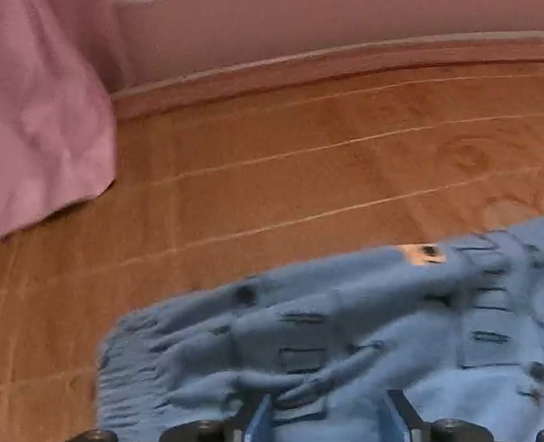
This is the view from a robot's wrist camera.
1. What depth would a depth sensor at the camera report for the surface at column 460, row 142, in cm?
Roughly 29.8 cm
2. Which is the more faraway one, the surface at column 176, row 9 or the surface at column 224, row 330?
The surface at column 176, row 9
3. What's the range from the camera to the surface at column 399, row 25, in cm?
Roughly 45.0 cm
